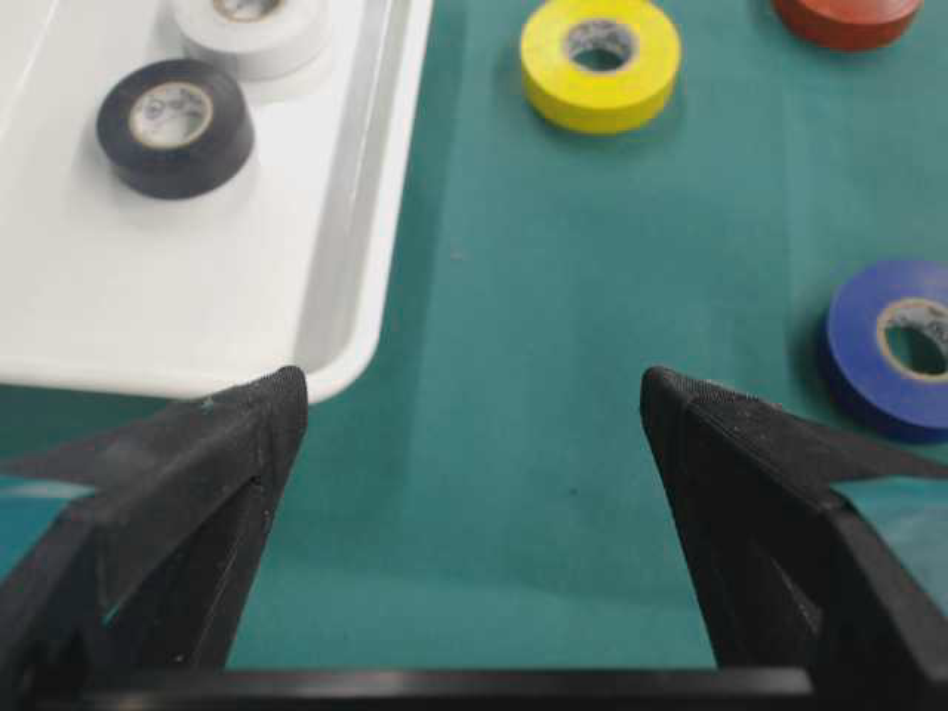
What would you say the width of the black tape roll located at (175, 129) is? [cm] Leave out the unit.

6.5

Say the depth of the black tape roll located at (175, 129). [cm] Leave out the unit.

43.5

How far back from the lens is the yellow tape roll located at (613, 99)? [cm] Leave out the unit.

43.0

